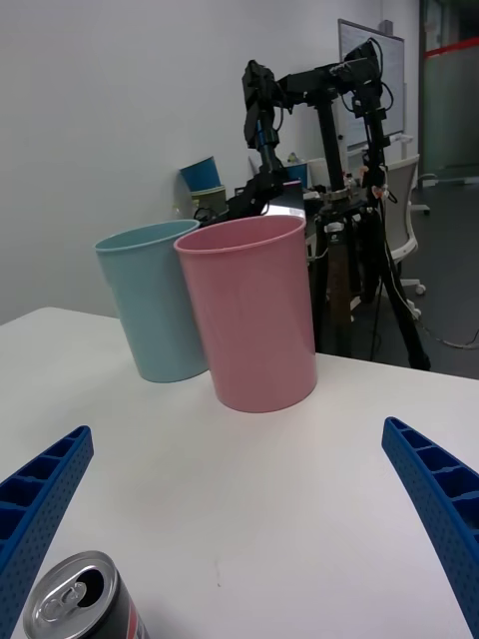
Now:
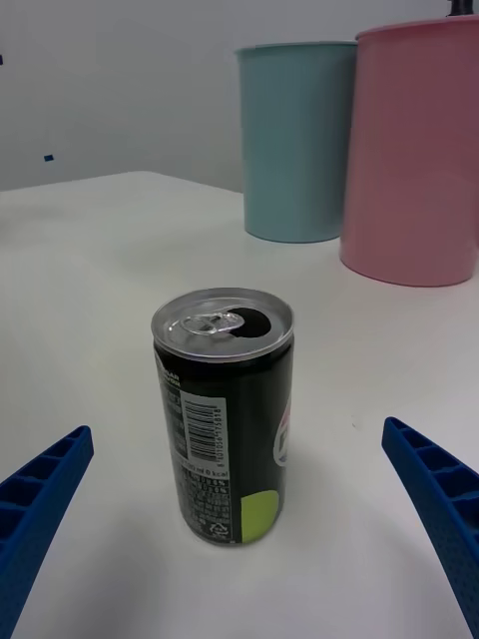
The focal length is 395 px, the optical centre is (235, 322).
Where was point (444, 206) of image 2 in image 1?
[269, 355]
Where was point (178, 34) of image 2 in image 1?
[58, 165]
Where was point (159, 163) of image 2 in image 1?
[65, 278]
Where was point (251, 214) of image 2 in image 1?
[139, 363]
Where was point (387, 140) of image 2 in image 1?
[214, 319]
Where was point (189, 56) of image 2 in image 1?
[72, 180]
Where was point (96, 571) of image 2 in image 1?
out of view
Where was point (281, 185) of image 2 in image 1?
[155, 341]
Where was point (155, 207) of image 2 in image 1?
[59, 358]
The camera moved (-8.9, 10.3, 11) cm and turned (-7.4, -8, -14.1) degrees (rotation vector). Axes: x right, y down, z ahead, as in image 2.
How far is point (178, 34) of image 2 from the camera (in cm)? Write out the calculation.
Same point in image 1: (58, 165)
Lens distortion: too large to triangulate
Estimated depth ~ 145.8 cm
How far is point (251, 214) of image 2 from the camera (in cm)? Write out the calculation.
Same point in image 1: (139, 363)
Lens distortion: small
With the camera's turn undone = (139, 363) rotated by (7.4, 8, 14.1) degrees = (195, 295)
Shift in y = 295 - 214 = 81 px
Pixels from centre = 295 - 322 = -27 px
Depth = (focal length * move down - pixels from centre * move ahead) / shift = (395 * 10.3 - (-27) * 11) / 81 = (4068.5 - (-297)) / 81 = 4365.5 / 81 = 53.9 cm
